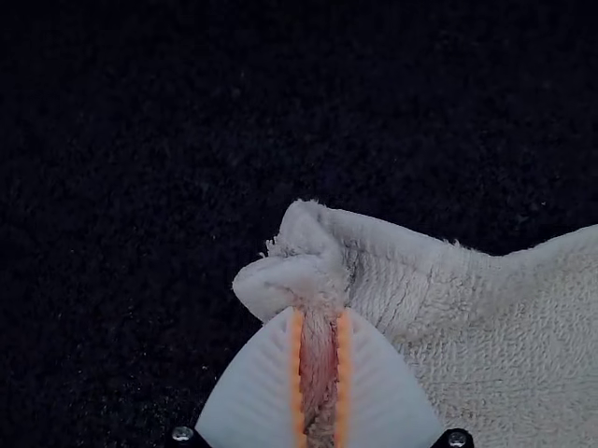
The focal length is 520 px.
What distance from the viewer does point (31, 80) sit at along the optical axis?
5.42 inches

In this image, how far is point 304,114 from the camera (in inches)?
5.15

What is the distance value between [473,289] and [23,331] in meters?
0.12

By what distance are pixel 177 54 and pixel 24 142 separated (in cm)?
5.7

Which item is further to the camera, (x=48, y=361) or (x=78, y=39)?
(x=78, y=39)

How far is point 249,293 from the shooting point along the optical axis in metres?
0.12

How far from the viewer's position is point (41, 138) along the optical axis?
0.13 metres

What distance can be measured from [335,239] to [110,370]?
68 millimetres

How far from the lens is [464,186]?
12.6 cm

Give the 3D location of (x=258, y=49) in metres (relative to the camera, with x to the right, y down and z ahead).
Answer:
(-0.019, -0.051, 0.136)

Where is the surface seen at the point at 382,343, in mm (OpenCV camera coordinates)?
(14, 27, 122)

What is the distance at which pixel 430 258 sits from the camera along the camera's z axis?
12.4 centimetres

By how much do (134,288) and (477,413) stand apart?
0.307 feet

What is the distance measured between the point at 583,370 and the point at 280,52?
4.77 inches

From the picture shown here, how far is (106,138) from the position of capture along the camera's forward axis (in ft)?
0.43

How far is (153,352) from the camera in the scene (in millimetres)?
119

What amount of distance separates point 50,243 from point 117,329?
0.03m

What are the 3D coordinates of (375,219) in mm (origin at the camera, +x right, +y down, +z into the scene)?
(12, -3, 126)

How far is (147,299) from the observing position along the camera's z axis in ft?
0.40
